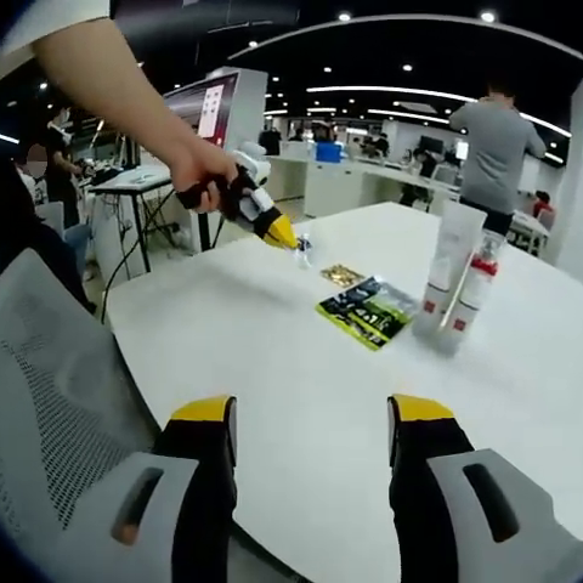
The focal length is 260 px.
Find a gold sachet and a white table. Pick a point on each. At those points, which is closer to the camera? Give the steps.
Gold sachet: at (343, 275), depth ≈ 48.1 cm
White table: at (286, 364), depth ≈ 28.8 cm
Depths: 28.8 < 48.1
Closer to the camera: white table
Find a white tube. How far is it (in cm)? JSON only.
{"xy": [451, 275], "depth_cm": 29.2}
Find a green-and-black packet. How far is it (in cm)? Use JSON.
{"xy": [369, 311], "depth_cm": 38.5}
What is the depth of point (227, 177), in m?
0.32
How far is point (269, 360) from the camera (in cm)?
29.3
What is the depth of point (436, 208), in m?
2.16
